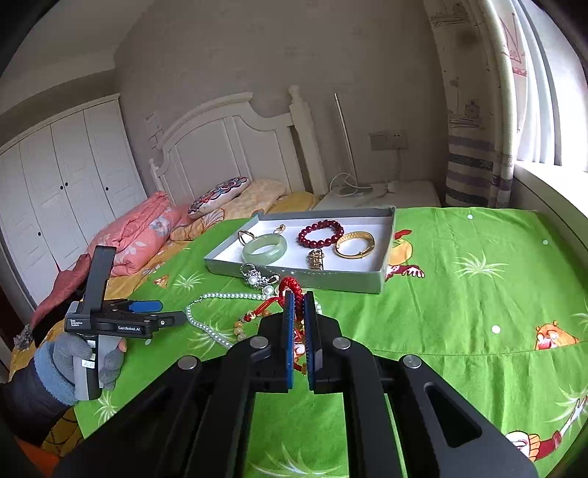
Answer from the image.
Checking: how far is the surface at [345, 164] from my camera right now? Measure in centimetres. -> 105.1 centimetres
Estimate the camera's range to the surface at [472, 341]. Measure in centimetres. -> 14.1 centimetres
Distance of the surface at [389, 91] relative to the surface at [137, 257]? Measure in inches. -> 56.2 inches
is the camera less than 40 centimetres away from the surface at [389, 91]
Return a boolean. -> false
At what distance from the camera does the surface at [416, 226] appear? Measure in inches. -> 12.9 inches
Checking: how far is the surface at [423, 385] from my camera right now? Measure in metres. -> 0.048 metres
